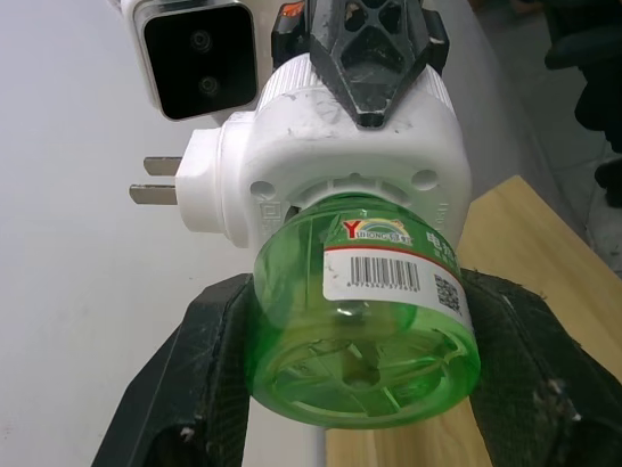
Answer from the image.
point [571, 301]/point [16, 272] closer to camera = Point [16, 272].
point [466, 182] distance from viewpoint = 9.7 cm.
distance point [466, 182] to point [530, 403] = 4.9 cm.
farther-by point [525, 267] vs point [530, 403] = 35.5 cm.
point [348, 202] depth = 8.2 cm.
